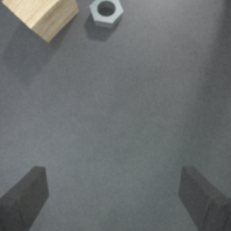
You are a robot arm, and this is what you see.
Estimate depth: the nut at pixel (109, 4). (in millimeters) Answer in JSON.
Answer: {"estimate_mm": 173}
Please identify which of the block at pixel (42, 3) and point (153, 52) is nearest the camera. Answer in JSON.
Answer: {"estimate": "block at pixel (42, 3)"}
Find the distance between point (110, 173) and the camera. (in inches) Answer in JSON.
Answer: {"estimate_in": 8.3}
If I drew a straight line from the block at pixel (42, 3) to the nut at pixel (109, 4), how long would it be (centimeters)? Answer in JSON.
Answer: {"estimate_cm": 7.7}
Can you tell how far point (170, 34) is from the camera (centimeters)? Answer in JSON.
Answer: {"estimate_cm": 19.0}
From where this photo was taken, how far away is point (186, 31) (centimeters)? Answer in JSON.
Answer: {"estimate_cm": 19.0}
